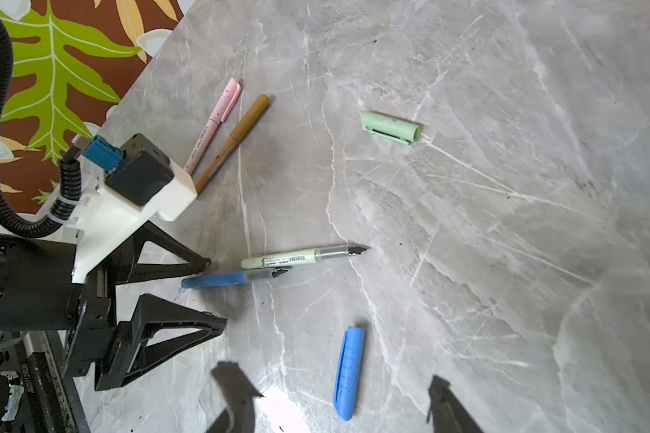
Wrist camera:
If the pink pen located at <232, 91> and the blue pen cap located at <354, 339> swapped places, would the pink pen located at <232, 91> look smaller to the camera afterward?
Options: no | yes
no
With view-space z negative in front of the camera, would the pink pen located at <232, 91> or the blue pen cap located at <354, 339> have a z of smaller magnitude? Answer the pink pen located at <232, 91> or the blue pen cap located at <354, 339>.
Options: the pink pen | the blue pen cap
the blue pen cap
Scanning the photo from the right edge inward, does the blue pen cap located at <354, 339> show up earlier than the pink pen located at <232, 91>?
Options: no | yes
yes
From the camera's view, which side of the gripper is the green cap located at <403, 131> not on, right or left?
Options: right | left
left
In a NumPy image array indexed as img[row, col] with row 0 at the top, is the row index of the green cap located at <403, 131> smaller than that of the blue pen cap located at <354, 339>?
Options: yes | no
yes
